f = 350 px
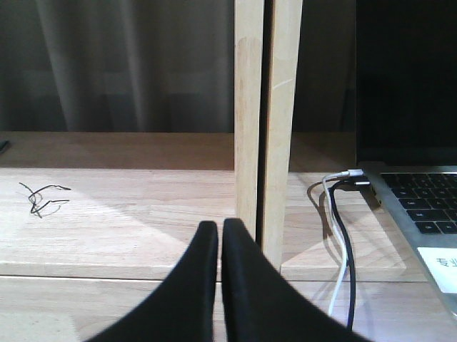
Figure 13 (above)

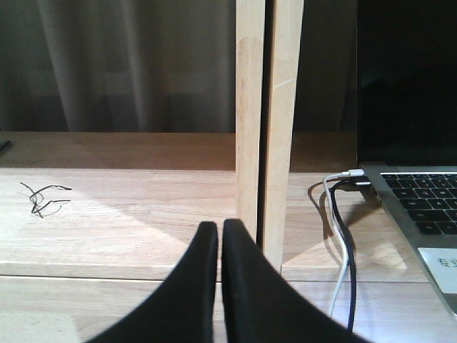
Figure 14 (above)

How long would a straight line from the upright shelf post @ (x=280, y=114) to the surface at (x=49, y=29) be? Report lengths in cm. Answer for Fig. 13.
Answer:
50.4cm
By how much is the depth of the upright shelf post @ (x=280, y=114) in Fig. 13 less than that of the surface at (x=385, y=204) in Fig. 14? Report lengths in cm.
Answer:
12.8cm
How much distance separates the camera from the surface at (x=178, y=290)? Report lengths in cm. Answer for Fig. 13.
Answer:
7.6cm
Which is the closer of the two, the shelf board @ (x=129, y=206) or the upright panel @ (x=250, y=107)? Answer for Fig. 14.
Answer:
the upright panel
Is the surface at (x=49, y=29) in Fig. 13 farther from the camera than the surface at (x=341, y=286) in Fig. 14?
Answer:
yes
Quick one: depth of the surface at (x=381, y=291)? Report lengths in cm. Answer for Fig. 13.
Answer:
32.9cm
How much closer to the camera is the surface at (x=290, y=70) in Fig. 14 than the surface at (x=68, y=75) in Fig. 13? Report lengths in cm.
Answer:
39.8cm
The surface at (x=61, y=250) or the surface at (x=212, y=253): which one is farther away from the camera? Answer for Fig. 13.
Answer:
the surface at (x=61, y=250)
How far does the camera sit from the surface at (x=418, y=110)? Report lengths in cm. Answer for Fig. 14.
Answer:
45.3cm
